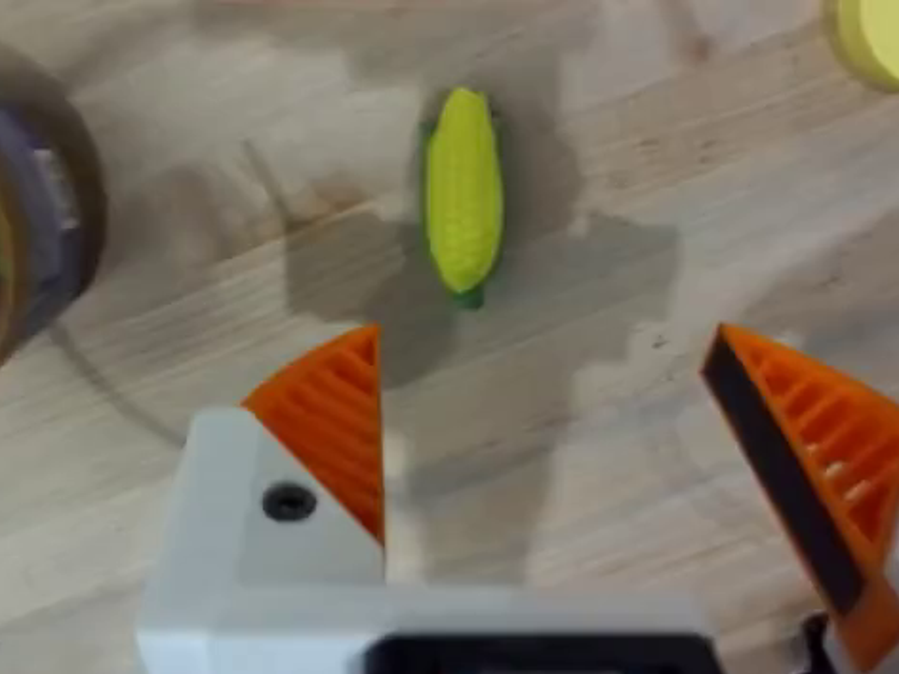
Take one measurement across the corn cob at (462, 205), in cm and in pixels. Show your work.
Physical span: about 9.5 cm
Opposite edges: (462, 88), (462, 305)
Span in pixels = 305 - 88 = 217 px
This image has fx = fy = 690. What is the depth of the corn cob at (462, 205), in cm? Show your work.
Distance = focal length * physical span / span in pixels = 690 * 9.5 / 217 = 30.2 cm
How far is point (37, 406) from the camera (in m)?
0.343
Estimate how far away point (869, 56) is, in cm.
30.6
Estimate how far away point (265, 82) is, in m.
0.315
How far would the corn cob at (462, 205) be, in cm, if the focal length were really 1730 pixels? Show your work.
Distance = focal length * physical span / span in pixels = 1730 * 9.5 / 217 = 75.7 cm
